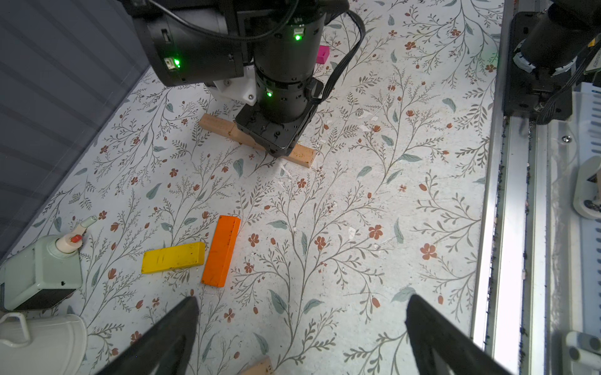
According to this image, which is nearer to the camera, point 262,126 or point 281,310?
point 262,126

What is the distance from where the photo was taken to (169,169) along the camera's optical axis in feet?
1.243

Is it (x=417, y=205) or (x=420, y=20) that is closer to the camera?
(x=417, y=205)

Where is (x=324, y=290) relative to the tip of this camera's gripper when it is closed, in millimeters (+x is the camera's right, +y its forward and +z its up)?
(29, 165, -70)

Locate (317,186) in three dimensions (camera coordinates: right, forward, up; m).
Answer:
(0.025, 0.313, -0.001)

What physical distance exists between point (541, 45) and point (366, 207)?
0.309 metres

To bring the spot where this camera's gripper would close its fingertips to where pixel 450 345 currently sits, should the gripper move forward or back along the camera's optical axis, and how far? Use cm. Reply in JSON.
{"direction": "back", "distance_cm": 2.8}

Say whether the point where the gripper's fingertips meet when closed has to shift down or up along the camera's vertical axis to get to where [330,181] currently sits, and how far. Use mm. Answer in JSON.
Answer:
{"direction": "up", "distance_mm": 58}

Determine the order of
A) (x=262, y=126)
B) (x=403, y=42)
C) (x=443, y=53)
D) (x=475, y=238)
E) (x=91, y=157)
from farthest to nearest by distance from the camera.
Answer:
1. (x=91, y=157)
2. (x=403, y=42)
3. (x=443, y=53)
4. (x=475, y=238)
5. (x=262, y=126)

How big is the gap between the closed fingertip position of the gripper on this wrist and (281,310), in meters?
0.191

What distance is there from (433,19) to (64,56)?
2.317ft

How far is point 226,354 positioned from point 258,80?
0.961 ft

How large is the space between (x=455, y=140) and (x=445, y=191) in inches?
3.03

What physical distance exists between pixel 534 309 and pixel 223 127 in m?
0.463

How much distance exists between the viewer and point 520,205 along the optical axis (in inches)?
10.01

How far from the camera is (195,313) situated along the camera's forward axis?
0.308 feet

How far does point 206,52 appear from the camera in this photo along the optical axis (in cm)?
14.3

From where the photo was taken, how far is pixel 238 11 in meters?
0.135

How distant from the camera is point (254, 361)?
24.6 cm

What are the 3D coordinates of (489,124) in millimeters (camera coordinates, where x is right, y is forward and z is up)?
(268, 299, 82)

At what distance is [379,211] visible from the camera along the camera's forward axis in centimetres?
28.3

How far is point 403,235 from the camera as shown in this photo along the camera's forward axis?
0.266 meters

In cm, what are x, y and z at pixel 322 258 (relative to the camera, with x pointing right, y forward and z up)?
(2.9, 27.4, -8.8)

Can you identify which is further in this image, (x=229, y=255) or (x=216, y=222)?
(x=216, y=222)

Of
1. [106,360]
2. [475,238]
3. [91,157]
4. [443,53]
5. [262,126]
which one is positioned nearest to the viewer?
[262,126]

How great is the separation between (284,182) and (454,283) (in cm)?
24.3

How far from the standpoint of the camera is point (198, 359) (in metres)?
0.258
